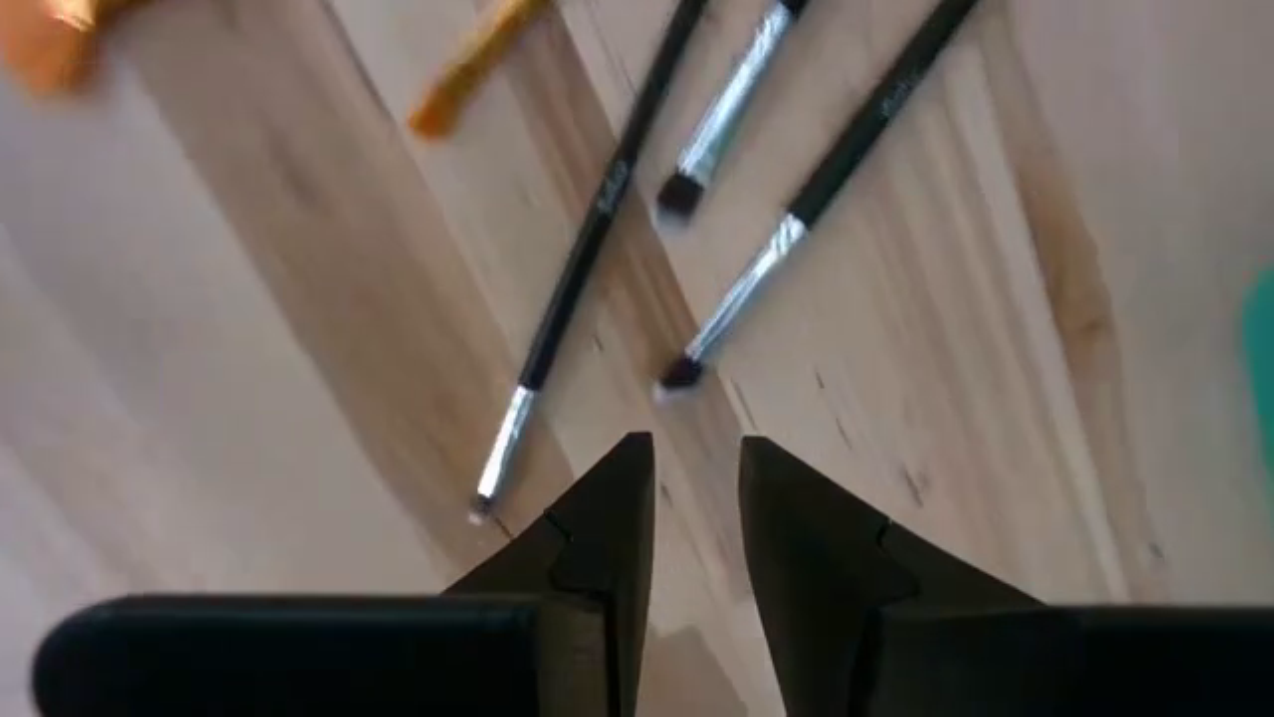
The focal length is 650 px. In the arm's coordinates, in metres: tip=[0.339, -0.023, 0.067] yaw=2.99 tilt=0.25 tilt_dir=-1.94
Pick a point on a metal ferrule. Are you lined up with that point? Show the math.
Metal ferrule: at (789, 236)
Going straight down, the gripper lands at: (669, 415)
Offset right in the picture ≈ 0.030 m
Offset up in the picture ≈ 0.045 m
Picture right, in the arm's axes = (cos(yaw), sin(yaw)) = (cos(2.99), sin(2.99)) = (-0.989, 0.151)
Picture up, in the arm's axes = (-sin(yaw), cos(yaw)) = (-0.151, -0.989)
Move = offset right × picture right + offset up × picture up = 0.030 × (-0.989, 0.151) + 0.045 × (-0.151, -0.989) = (-0.036, -0.040) m
Goal = tip + move = (0.339, -0.023) + (-0.036, -0.040) = (0.303, -0.063) m
Length of the move = √((-0.036)² + (-0.040)²) = 0.054 m
Lined up (within 0.02 m)? 0.054 ≥ 0.02, so no
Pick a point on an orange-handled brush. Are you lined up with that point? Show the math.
Orange-handled brush: at (488, 42)
Going straight down, the gripper lands at: (669, 415)
Offset right in the picture ≈ -0.041 m
Offset up in the picture ≈ 0.087 m
Picture right, in the arm's axes = (cos(yaw), sin(yaw)) = (cos(2.99), sin(2.99)) = (-0.989, 0.151)
Picture up, in the arm's axes = (-sin(yaw), cos(yaw)) = (-0.151, -0.989)
Move = offset right × picture right + offset up × picture up = -0.041 × (-0.989, 0.151) + 0.087 × (-0.151, -0.989) = (0.027, -0.092) m
Goal = tip + move = (0.339, -0.023) + (0.027, -0.092) = (0.366, -0.115) m
Length of the move = √(0.027² + (-0.092)²) = 0.096 m
Lined up (within 0.02 m)? 0.096 ≥ 0.02, so no
